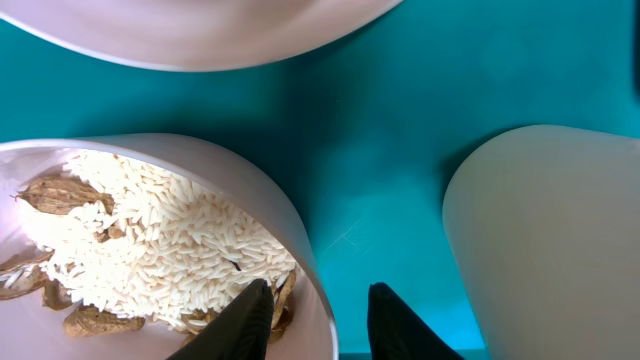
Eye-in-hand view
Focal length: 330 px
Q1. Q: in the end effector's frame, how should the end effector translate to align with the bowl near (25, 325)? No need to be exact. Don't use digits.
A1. Ten centimetres left and two centimetres down.

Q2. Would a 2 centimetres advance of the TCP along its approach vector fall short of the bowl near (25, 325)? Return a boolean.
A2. False

